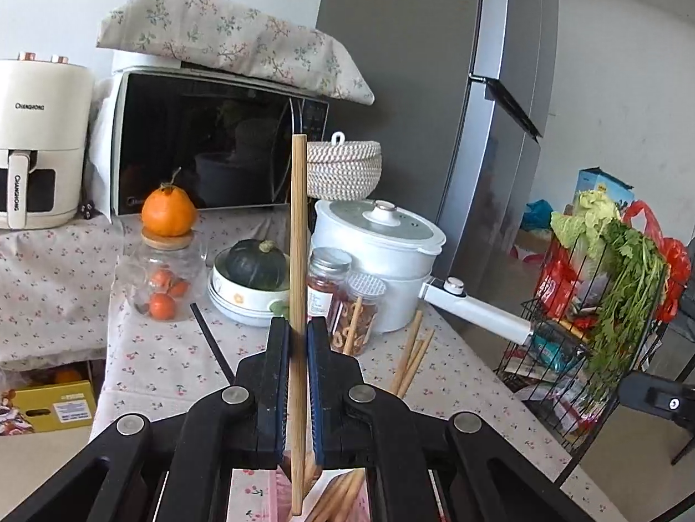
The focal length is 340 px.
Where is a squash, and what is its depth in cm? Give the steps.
Location: (169, 212)
Opposite edges: (157, 188), (178, 236)
Span in the image = √((178 - 157)² + (236 - 188)²) = 52 px
Physical span ≈ 7.5 cm
Depth = focal length × physical span / span in the image = 340 × 7.5 / 52 = 49.0 cm
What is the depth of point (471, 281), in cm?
96.9
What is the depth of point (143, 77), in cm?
45.3
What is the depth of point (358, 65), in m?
0.86
